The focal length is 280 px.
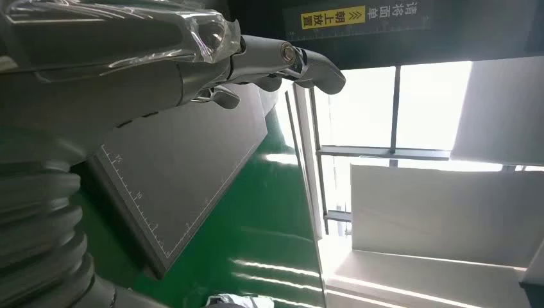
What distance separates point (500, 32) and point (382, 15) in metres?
0.146

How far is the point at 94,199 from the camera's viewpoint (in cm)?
29.5

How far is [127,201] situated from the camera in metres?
0.310

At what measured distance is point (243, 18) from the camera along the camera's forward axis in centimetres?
45.8

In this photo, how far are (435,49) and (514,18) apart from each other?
0.281 feet

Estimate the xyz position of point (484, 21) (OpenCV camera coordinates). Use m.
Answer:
(0.269, -0.171, 0.348)

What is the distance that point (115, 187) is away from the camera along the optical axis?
295mm

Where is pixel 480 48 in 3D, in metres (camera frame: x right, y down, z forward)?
(0.277, -0.143, 0.365)

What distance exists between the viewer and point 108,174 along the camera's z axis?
28.7cm

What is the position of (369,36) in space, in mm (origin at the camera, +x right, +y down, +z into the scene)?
(143, -175, 405)

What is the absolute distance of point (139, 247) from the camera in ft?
1.096

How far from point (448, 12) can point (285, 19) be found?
0.222m

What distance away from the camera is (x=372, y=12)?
1.266 ft

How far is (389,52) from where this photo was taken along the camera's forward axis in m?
0.408

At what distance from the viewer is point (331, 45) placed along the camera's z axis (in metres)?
0.431

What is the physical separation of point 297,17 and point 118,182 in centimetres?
34.3
